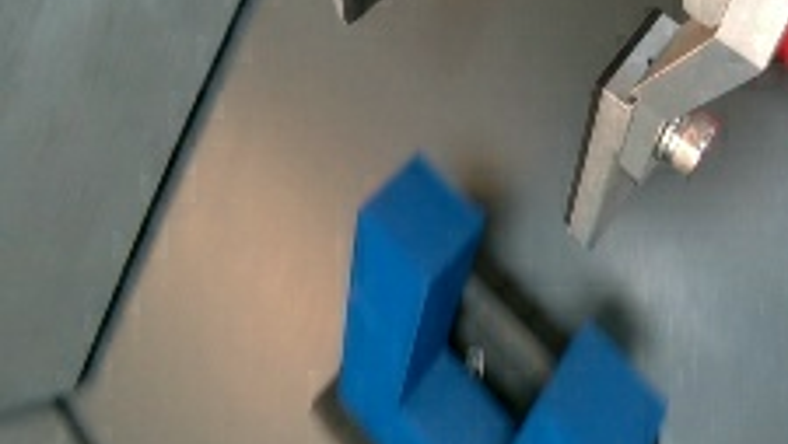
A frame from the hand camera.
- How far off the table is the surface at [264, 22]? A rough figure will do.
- about 0 millimetres
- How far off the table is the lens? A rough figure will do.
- about 247 millimetres
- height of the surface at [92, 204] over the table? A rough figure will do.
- about 26 millimetres
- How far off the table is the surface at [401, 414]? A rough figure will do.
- about 52 millimetres
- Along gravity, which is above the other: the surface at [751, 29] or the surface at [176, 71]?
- the surface at [751, 29]
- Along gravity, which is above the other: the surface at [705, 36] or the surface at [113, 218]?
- the surface at [705, 36]
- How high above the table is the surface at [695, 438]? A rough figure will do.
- about 0 millimetres
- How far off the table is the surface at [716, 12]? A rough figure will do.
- about 141 millimetres
